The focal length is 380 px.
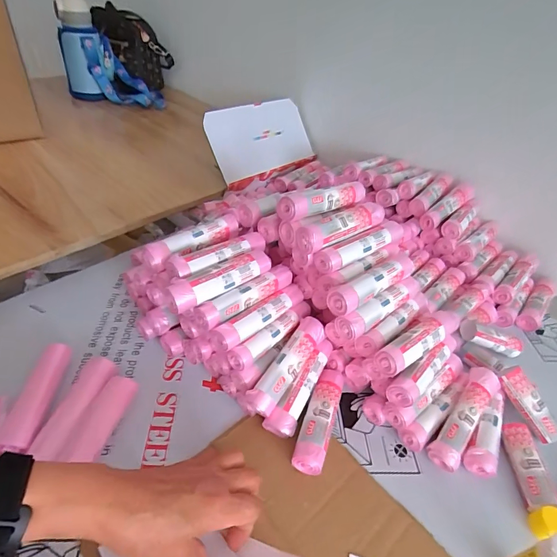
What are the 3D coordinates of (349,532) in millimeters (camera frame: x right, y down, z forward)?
(63, 226, 337)

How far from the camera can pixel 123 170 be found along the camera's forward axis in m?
0.698

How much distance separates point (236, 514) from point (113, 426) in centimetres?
17.1

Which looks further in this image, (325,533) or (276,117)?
(276,117)

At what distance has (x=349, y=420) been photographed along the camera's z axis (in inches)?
16.81

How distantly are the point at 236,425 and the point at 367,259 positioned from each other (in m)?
0.230

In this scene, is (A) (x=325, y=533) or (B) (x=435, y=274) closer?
(A) (x=325, y=533)

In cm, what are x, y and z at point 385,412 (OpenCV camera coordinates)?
(11.5, 14.4, 40.8)

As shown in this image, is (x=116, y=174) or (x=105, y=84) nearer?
(x=116, y=174)

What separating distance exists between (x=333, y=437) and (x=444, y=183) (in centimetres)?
45.3

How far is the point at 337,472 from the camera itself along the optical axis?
1.237 feet

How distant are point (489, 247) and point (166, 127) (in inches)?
27.53

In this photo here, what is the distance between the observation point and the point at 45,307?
0.512 m

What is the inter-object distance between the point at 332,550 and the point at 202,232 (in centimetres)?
33.3

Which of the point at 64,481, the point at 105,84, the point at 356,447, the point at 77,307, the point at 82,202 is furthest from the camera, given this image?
the point at 105,84

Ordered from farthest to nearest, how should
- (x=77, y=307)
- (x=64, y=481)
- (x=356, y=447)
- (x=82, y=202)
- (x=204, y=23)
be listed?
(x=204, y=23), (x=82, y=202), (x=77, y=307), (x=356, y=447), (x=64, y=481)

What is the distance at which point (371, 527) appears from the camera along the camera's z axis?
1.122 ft

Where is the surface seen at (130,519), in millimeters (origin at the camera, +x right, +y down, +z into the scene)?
(-100, 163, 256)

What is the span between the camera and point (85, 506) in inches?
9.81

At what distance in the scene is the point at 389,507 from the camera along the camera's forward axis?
0.358 metres

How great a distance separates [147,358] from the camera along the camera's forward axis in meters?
0.464

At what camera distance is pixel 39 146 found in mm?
739

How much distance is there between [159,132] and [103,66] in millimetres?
204
